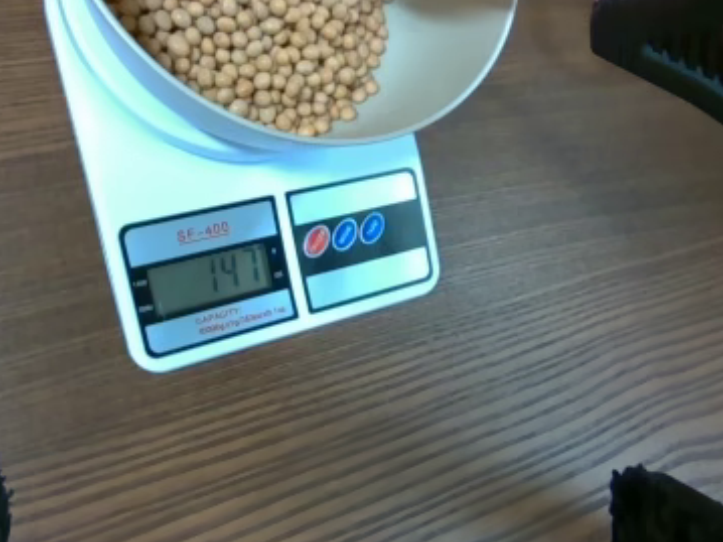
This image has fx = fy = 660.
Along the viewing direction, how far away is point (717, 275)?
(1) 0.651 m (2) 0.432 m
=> 2
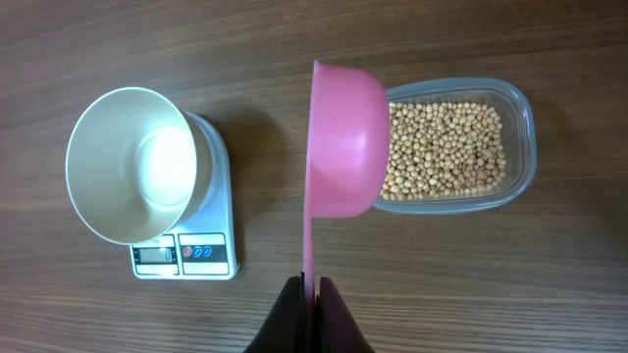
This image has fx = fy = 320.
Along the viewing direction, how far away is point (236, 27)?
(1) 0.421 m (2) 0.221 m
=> 1
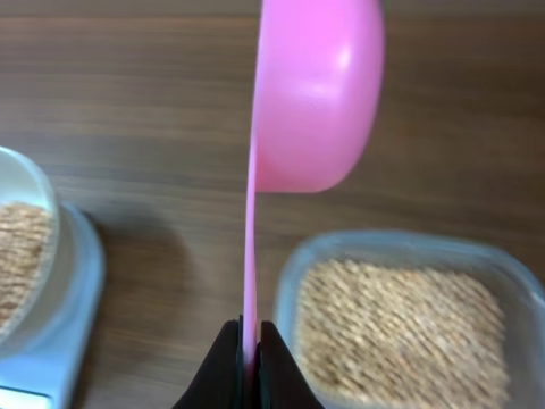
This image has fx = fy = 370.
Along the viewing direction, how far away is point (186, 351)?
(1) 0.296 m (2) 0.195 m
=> 1
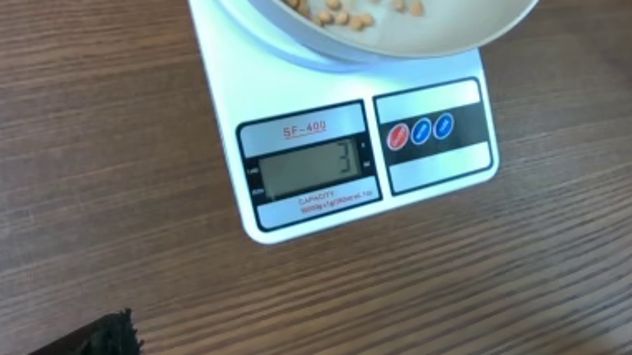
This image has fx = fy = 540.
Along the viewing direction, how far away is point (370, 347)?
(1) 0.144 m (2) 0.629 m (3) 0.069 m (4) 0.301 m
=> 4
